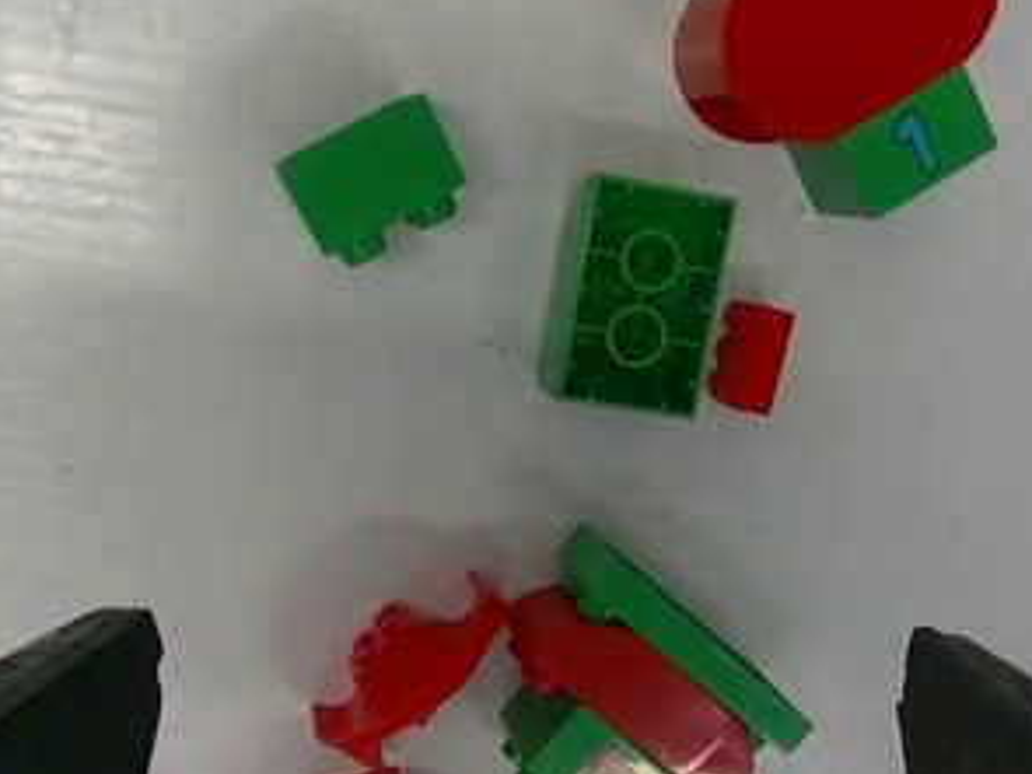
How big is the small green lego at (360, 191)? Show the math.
Actual size ~ 3.1 cm
Edges: (306, 220), (448, 145)
Size in the image = sqrt((448 - 306)**2 + (220 - 145)**2) = 161 px
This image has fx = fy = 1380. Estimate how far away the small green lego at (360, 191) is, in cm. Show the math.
Depth = focal length * actual size / size in the image = 1380 * 3.1 / 161 = 26.6 cm
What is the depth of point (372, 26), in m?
0.283
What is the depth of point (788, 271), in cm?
31.7
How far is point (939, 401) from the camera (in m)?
0.334
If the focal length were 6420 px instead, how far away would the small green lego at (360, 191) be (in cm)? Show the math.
Depth = focal length * actual size / size in the image = 6420 * 3.1 / 161 = 123.6 cm
